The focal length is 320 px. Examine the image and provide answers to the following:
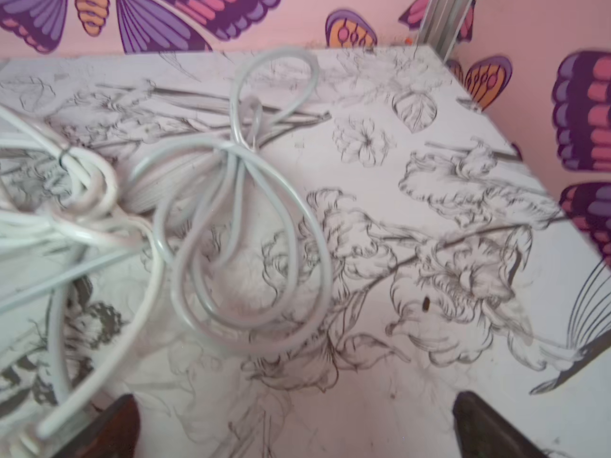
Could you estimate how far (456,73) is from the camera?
1.350ft

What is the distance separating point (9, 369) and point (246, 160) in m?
0.18

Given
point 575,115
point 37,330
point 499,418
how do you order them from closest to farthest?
point 499,418 → point 37,330 → point 575,115

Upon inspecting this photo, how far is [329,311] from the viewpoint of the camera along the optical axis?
0.654ft

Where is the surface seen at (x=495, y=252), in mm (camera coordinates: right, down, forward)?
(139, 16, 240)

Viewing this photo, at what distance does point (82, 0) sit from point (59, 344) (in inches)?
13.25

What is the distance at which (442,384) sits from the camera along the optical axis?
18.4 cm

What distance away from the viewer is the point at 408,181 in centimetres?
27.1

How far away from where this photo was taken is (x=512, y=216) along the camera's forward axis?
0.26 meters

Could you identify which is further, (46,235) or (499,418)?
(46,235)

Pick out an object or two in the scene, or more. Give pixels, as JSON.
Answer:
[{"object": "coiled white cords", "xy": [232, 227]}]

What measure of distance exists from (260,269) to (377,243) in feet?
0.28

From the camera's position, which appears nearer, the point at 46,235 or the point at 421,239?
the point at 46,235

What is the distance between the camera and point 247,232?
225mm

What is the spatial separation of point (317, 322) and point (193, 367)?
7.3cm

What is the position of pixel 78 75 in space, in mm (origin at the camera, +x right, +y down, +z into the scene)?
(-223, -140, 306)

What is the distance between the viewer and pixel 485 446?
3.24 inches

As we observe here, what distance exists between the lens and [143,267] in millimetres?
202
